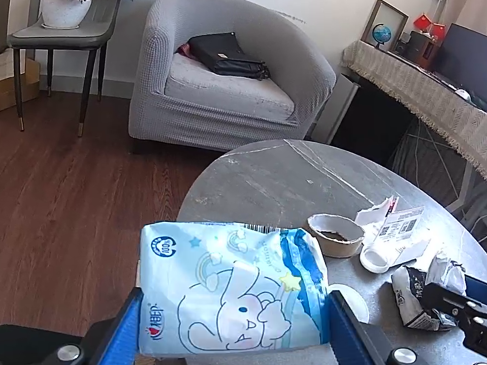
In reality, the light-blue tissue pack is 2.8 inches wide.
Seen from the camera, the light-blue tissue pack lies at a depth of 4.4 inches.
